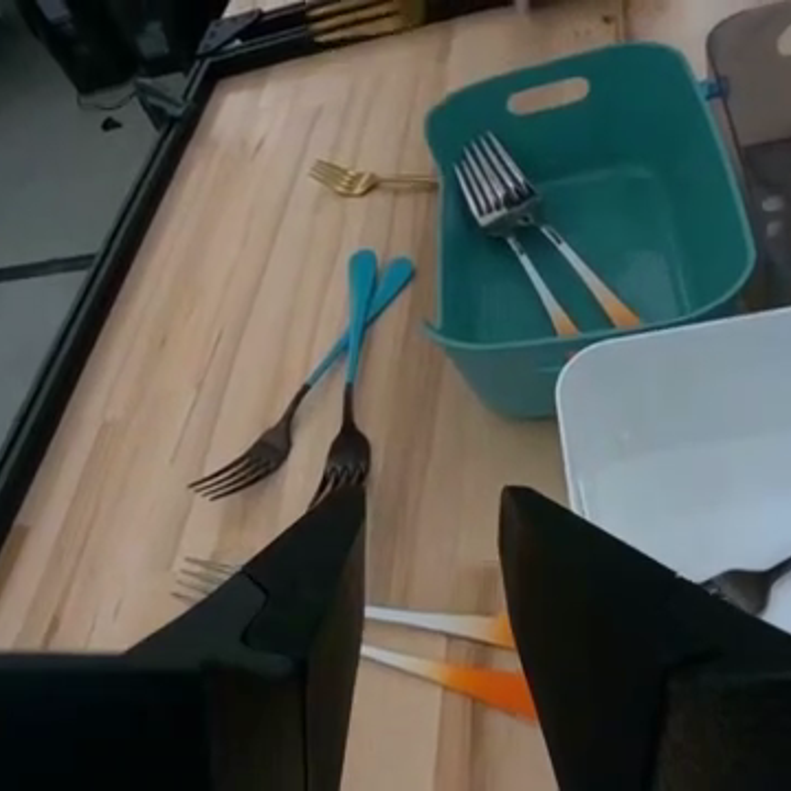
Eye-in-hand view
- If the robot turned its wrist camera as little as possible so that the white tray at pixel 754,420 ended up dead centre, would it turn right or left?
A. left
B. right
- B.
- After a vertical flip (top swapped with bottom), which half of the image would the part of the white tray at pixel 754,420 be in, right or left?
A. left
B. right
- B.
